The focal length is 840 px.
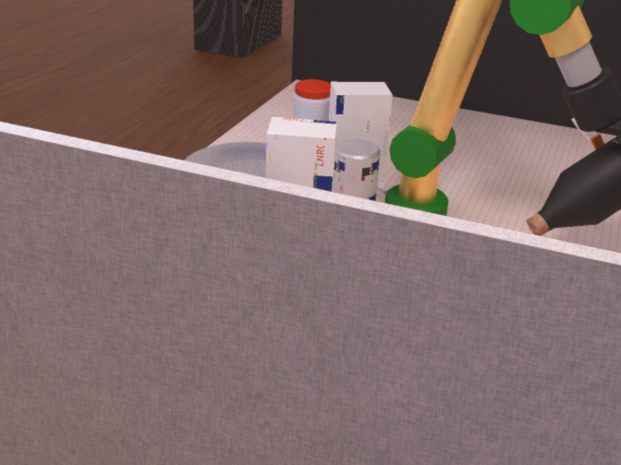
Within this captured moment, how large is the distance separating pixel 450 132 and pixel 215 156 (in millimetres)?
433

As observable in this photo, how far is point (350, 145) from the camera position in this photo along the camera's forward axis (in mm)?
1316

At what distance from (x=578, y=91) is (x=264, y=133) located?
0.693m

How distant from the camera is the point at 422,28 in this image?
5.767 ft

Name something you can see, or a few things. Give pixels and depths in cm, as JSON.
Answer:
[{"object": "can", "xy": [357, 169], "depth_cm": 128.8}, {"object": "bottle", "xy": [616, 170], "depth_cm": 111.6}]

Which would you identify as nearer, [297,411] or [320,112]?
[297,411]

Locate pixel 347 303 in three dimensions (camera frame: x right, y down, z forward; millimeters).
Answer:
(33, 65, 772)

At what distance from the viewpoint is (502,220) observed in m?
1.356

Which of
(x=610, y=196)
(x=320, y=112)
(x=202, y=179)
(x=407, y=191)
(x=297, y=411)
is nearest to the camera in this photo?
(x=202, y=179)

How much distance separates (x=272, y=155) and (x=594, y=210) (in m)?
0.444

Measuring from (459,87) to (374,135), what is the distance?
0.763 ft

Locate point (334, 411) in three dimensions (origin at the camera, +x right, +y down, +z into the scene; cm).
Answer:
(2.3, 17.7, 83.6)

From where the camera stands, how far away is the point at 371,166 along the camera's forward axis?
4.246 ft

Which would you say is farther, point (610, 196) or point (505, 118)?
point (505, 118)

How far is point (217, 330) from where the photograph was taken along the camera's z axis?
84.6 centimetres

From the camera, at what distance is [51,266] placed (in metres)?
0.891

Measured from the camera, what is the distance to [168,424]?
0.934m

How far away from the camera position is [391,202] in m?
1.321
